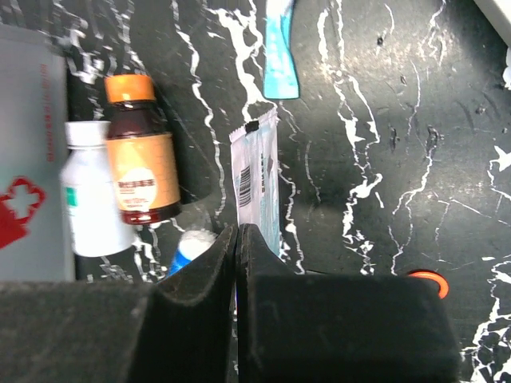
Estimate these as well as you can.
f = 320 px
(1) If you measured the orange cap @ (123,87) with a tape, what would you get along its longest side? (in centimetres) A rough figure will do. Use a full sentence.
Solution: A ruler laid along the orange cap @ (123,87) would read about 3 centimetres.
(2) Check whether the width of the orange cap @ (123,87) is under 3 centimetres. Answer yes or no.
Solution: Yes
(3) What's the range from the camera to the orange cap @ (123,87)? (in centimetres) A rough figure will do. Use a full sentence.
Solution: The orange cap @ (123,87) appears at a camera distance of 20 centimetres.
